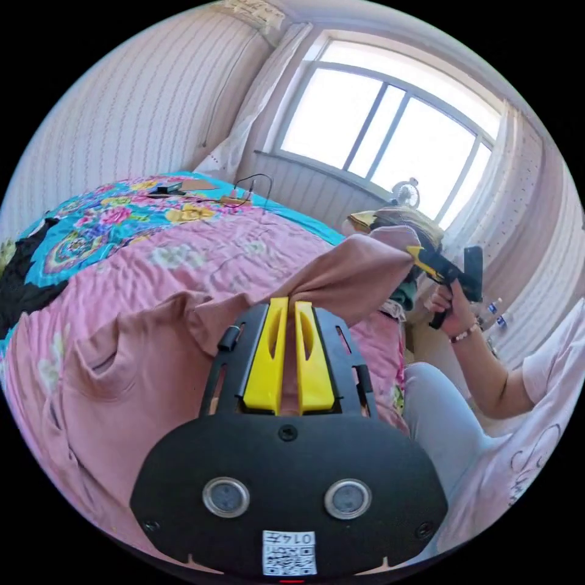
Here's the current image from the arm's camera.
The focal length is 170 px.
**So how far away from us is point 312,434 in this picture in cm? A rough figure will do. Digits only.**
4

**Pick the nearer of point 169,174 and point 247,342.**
point 247,342

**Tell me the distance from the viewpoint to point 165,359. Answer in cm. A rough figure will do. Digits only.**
22

